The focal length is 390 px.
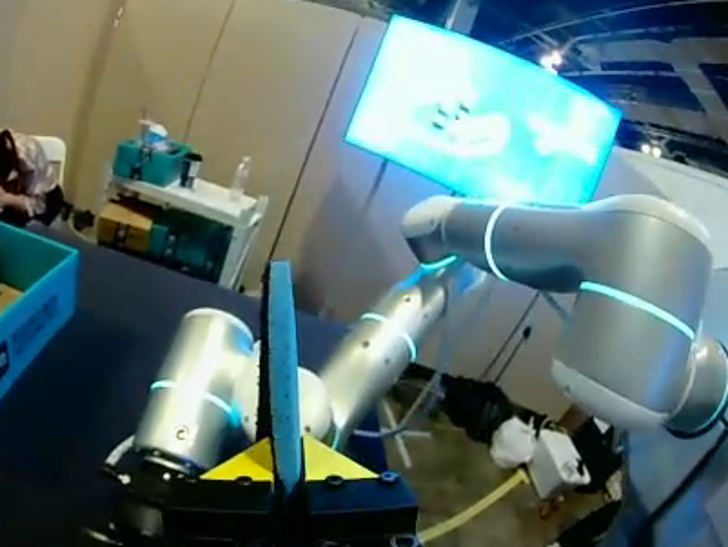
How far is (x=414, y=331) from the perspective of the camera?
0.543m

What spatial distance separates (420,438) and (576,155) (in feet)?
5.194

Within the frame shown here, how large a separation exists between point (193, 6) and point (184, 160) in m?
1.161

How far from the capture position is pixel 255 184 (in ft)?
7.029

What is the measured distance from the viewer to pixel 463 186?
1.516 metres

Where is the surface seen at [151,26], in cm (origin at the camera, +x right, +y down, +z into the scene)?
(-127.1, -164.1, 182.2)

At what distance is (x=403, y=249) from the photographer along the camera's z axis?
7.199 ft

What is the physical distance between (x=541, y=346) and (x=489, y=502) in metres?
1.081

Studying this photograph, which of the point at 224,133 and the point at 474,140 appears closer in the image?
the point at 474,140

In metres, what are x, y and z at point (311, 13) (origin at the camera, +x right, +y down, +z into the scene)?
(-0.225, -1.474, 1.805)

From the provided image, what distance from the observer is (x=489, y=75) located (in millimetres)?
1349

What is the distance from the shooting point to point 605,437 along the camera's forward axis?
6.205ft

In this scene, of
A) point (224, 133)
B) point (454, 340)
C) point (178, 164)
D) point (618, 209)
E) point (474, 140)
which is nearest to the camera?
point (618, 209)

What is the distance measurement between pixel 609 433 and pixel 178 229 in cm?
272.2

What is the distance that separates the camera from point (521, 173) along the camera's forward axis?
4.618 ft

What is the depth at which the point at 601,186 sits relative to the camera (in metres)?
1.902

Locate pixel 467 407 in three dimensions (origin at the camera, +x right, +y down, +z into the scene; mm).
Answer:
(666, 813, 2228)

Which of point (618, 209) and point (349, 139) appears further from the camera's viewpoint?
point (349, 139)

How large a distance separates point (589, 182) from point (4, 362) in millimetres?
1758

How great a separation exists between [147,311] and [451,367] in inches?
82.30

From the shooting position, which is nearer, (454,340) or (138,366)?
(138,366)

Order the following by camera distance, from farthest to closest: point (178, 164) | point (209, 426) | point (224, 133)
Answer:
point (224, 133) → point (178, 164) → point (209, 426)

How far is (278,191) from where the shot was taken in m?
2.147
